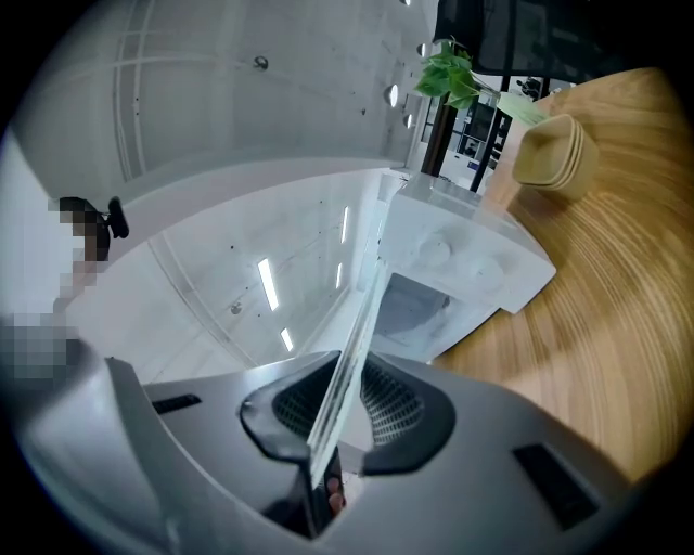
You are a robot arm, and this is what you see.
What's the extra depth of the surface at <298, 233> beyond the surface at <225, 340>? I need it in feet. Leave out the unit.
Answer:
3.1
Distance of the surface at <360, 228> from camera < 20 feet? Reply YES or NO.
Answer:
YES
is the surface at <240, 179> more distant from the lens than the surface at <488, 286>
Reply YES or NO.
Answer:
YES
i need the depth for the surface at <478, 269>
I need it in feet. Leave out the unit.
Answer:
0.5
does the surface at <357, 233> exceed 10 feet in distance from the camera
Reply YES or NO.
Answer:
YES
